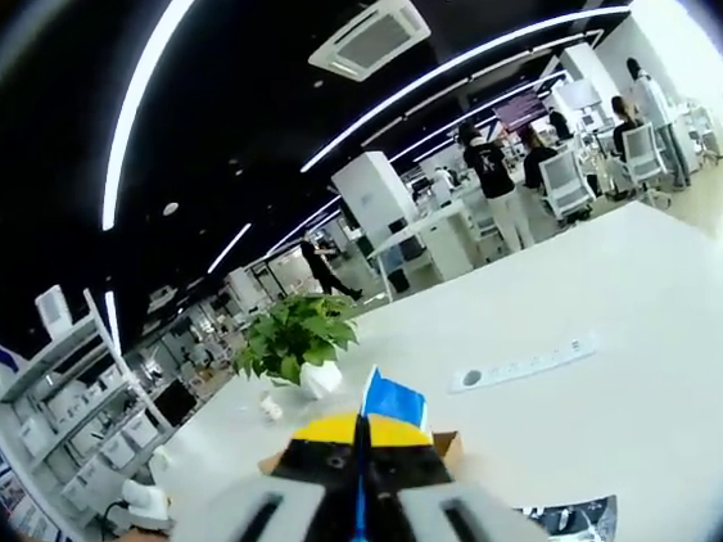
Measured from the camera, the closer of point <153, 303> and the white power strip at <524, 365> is the white power strip at <524, 365>.
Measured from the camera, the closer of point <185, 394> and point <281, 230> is point <185, 394>.
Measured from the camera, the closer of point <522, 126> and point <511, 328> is point <511, 328>.
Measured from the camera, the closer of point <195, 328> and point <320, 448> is point <320, 448>.
